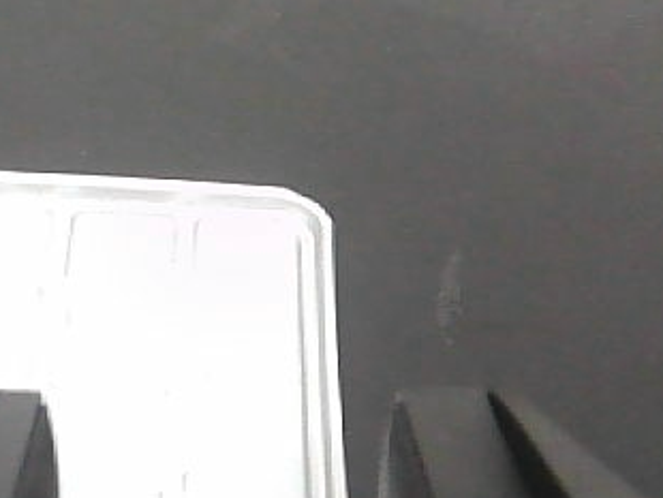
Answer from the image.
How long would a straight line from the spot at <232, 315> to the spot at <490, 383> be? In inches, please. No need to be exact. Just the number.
3
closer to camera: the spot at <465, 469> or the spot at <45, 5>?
spot at <465, 469>
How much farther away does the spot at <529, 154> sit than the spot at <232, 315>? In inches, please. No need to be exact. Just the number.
3
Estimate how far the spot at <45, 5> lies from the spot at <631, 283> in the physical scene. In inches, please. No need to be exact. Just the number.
10
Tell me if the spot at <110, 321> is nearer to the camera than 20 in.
Yes.
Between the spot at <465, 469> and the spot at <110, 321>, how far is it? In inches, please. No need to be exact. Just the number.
10
